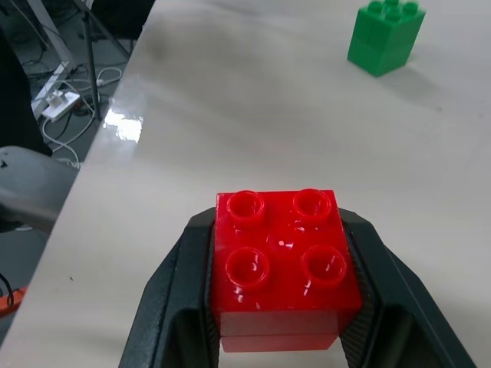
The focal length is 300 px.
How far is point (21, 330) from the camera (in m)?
0.12
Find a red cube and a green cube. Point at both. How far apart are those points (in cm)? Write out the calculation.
Red cube: pixel (285, 293), depth: about 6.3 cm
Green cube: pixel (387, 26), depth: about 19.2 cm
Gap in the image plane: about 14.8 cm
Depth gap = 19.2 - 6.3 = 12.9 cm
Distance = sqrt(gap in the image plane^2 + depth gap^2) = sqrt(14.8^2 + 12.9^2) = 19.6 cm
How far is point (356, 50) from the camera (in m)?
0.22
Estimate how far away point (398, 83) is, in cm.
21.8
